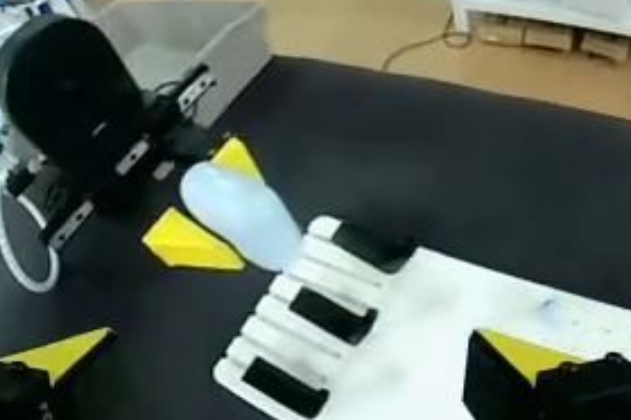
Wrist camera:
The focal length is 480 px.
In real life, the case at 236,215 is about 5 centimeters long.
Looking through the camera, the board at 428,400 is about 27 centimeters away.
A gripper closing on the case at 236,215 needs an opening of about 3 centimeters.
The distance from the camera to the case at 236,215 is 18 centimeters.
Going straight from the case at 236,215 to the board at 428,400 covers 19 centimeters.
